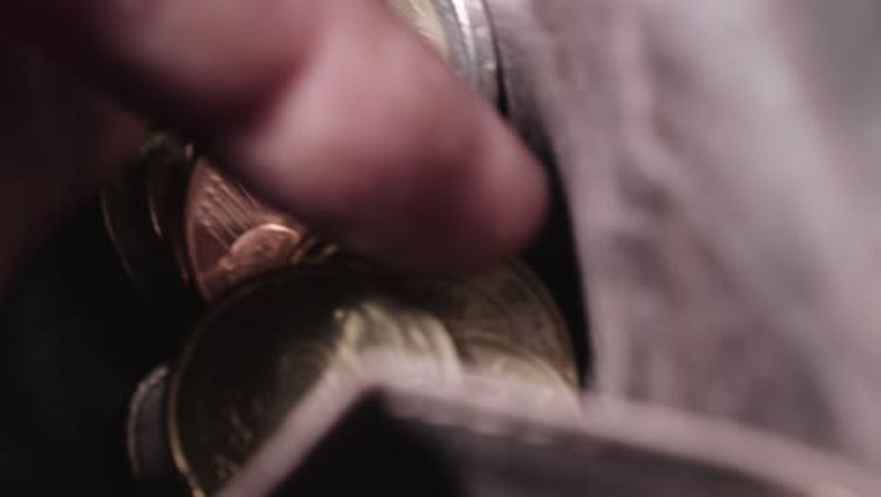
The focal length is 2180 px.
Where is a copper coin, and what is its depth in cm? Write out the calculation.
Pixel: (240, 234)
Edge pixels: (185, 211), (324, 260)
Apparent size = √((324 − 185)² + (260 − 211)²) = 147 px
Real size ≈ 1.2 cm
Depth = focal length × real size / apparent size = 2180 × 1.2 / 147 = 17.8 cm
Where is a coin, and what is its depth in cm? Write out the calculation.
Pixel: (149, 215)
Edge pixels: (147, 294), (153, 134)
Apparent size = √((153 − 147)² + (294 − 134)²) = 160 px
Real size ≈ 1.3 cm
Depth = focal length × real size / apparent size = 2180 × 1.3 / 160 = 17.7 cm
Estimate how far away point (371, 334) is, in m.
0.178
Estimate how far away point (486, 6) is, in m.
0.183
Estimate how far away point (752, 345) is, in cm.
15.1
